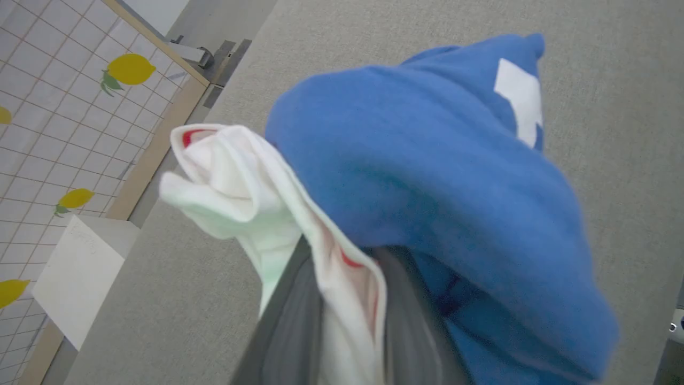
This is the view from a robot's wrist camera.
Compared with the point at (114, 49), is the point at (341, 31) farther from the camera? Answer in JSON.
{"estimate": false}
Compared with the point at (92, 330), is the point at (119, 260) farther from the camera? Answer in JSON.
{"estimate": true}
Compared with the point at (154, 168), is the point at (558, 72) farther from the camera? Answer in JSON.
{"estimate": false}
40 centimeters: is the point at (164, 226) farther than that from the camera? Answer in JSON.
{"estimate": false}
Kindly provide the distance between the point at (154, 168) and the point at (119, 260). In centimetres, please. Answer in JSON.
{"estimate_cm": 31.1}
